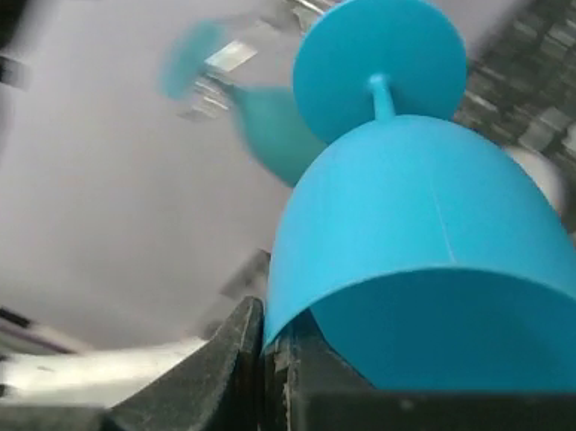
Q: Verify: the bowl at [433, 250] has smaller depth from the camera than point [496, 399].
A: No
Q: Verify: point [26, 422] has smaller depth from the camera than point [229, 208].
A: Yes
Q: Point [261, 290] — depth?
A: Around 81.7 centimetres
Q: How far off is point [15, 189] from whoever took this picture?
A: Around 74.2 centimetres
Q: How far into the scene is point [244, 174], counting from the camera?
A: Around 82.8 centimetres
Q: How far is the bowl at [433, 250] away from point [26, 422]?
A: Around 7.8 centimetres
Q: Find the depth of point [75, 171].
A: Around 75.4 centimetres
